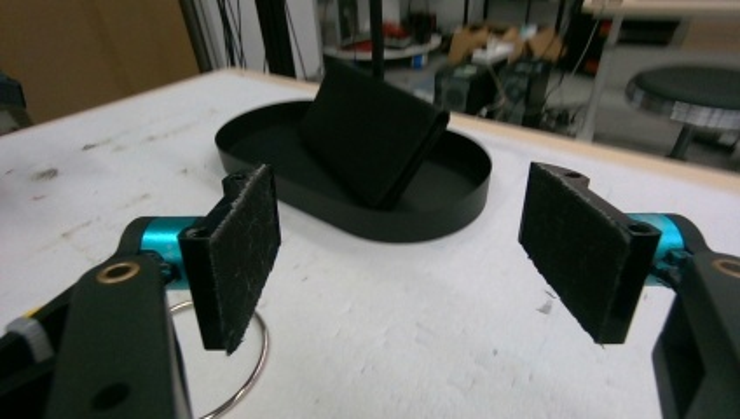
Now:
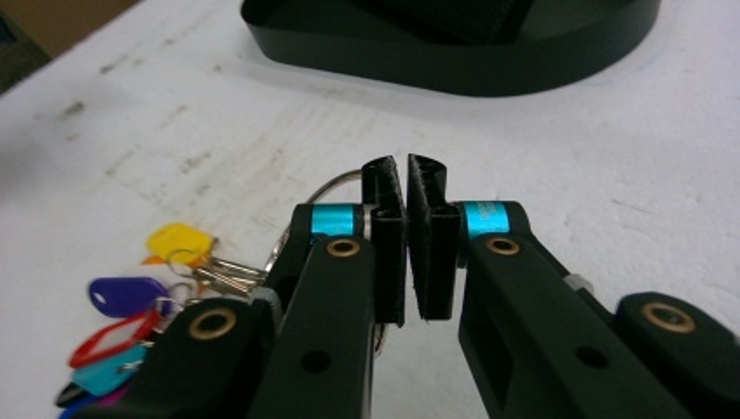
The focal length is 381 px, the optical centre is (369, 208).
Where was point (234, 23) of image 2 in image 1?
[208, 138]
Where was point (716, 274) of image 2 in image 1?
[455, 377]
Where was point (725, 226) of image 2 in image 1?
[470, 349]
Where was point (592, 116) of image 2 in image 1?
[425, 266]
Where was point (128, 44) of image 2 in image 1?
[114, 130]
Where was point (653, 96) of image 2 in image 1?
[462, 261]
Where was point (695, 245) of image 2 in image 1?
[451, 358]
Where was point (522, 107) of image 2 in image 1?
[386, 251]
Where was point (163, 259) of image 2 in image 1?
hidden
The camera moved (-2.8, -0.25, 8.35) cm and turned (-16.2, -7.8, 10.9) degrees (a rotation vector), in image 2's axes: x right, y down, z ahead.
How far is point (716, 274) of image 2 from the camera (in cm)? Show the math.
In image 1: (455, 377)
Lens distortion: small
With the camera's turn undone = (455, 377) rotated by (16.2, 7.8, -10.9) degrees = (523, 242)
Shift in x = 523 - 716 = -193 px
Pixels from centre = 523 - 369 = 154 px
Depth = (focal length · move right - pixels from centre · move ahead) / shift = (381 · (-2.8) - 154 · 8.35) / (-193) = (-1066.8 - 1285.9) / (-193) = -2352.7 / (-193) = 12.2 cm
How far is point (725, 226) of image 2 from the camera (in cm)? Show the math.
In image 1: (470, 349)
Lens distortion: small
With the camera's turn undone = (470, 349) rotated by (16.2, 7.8, -10.9) degrees = (536, 214)
Shift in x = 536 - 725 = -189 px
Pixels from centre = 536 - 369 = 167 px
Depth = (focal length · move right - pixels from centre · move ahead) / shift = (381 · (-2.8) - 167 · 8.35) / (-189) = (-1066.8 - 1394.45) / (-189) = -2461.25 / (-189) = 13.0 cm
